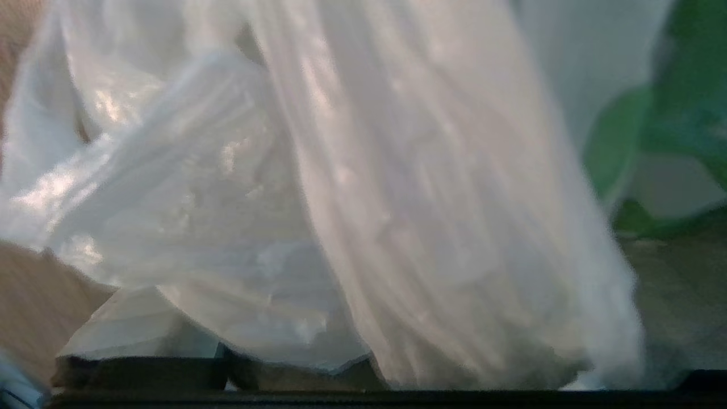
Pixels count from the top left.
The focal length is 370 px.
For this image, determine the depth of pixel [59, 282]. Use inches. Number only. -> 28.9
